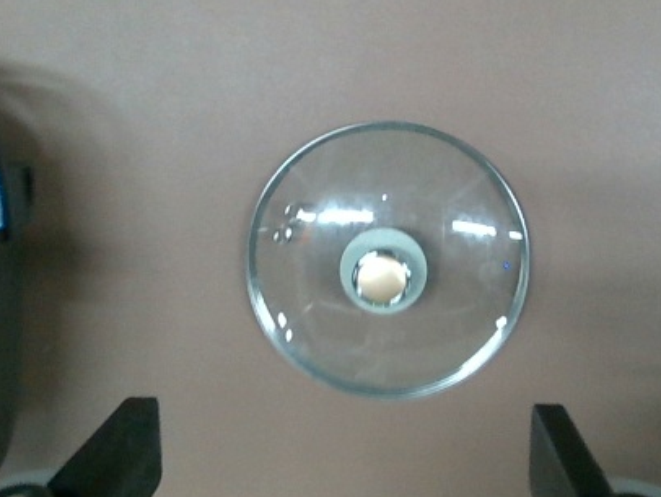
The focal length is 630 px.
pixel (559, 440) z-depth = 13 centimeters
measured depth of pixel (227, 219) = 55 centimeters
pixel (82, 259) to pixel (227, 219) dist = 13 centimeters
